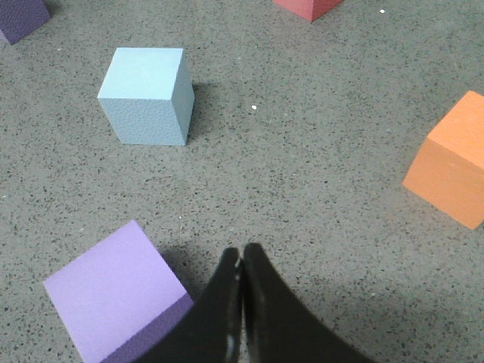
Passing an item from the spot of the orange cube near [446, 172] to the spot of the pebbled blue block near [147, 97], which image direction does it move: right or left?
Left
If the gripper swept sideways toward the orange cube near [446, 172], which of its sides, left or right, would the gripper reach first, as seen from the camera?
Left
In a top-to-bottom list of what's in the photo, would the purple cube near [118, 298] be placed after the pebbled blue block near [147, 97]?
Yes
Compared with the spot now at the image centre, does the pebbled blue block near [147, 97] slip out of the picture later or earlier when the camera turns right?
Earlier
